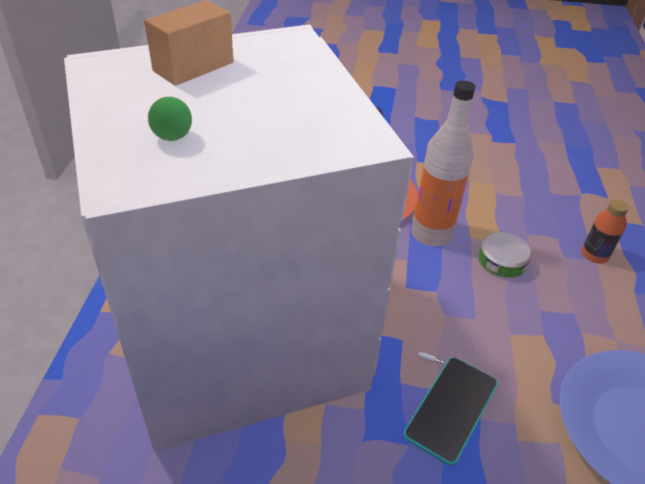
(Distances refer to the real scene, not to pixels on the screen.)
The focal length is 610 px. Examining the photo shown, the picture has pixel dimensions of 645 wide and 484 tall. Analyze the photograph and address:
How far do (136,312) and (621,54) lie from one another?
1.571 metres

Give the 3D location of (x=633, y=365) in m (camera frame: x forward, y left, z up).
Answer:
(0.919, -0.460, -0.182)

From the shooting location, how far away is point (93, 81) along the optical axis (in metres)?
0.682

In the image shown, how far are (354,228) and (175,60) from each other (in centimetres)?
26.8

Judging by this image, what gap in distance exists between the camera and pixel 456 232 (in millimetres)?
1136

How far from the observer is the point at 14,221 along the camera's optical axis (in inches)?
85.37

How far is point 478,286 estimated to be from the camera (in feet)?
3.415

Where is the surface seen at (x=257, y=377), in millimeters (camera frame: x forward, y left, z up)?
(766, 82, -171)

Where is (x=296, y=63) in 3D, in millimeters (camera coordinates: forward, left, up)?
(728, 32, 212)

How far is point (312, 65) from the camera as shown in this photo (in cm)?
72.6

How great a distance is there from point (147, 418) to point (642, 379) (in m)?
0.703

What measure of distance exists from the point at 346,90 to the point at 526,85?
3.286ft

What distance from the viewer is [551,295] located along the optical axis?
1.034 metres

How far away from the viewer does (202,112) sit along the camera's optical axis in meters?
0.643

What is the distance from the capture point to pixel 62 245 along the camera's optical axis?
2.092m

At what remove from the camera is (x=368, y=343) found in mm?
799

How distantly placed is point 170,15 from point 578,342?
75.6 cm
